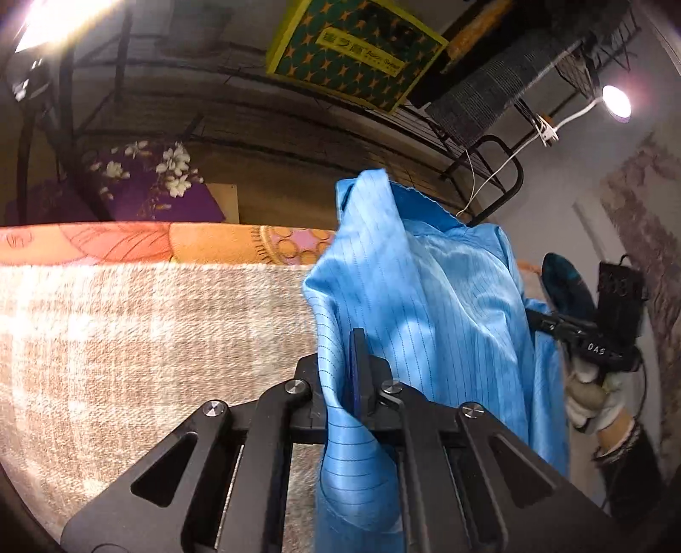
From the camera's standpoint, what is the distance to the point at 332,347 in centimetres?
10.1

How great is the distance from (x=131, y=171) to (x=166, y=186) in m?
0.068

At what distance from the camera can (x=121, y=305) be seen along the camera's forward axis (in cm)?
8.2

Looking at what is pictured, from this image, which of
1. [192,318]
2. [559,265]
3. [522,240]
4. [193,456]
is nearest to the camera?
[193,456]

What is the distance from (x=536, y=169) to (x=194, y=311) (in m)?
1.653

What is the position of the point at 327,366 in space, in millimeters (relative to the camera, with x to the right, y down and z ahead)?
(-4, 34, 93)

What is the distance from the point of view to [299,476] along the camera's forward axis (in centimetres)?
8.5

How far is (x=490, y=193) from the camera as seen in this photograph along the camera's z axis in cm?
134.8

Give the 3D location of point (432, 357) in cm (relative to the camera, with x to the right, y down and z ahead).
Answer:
(4.5, 4.0, 11.5)

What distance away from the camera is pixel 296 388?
0.263 feet

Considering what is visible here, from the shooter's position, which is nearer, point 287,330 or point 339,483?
point 339,483

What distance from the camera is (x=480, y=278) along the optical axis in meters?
0.182

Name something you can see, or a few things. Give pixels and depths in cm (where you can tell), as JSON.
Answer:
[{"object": "dark blue garment", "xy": [468, 312]}, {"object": "beige plaid blanket", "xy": [149, 332], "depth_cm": 8.5}, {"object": "large light-blue pinstriped garment", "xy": [433, 306]}, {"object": "green-and-yellow box", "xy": [357, 55], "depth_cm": 38.4}]

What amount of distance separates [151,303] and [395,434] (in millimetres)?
107

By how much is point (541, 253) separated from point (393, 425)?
4.741 ft

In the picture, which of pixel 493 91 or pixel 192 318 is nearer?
pixel 192 318

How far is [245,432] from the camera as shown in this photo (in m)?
0.065

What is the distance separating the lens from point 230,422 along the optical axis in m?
0.066
